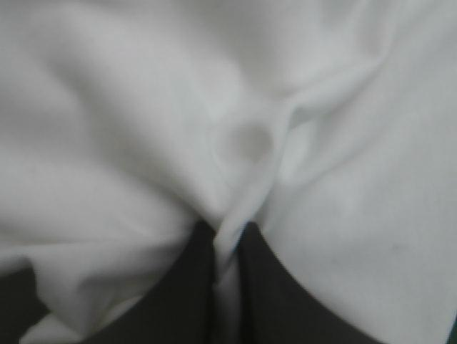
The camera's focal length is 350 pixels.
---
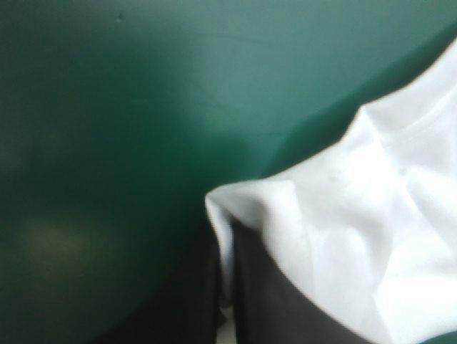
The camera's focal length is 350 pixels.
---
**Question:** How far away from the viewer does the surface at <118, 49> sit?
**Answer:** Roughly 95 mm.

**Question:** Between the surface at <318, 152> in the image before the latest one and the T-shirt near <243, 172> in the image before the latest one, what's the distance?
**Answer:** Roughly 29 mm.

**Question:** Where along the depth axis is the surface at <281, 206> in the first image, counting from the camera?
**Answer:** Roughly 120 mm.

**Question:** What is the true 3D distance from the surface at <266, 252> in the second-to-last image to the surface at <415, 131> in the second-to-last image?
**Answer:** Roughly 76 mm.

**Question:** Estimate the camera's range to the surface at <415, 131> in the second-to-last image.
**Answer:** Roughly 129 mm.

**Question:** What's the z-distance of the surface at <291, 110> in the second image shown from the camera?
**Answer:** Roughly 110 mm.

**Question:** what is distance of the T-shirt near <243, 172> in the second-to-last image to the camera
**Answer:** Roughly 117 mm.

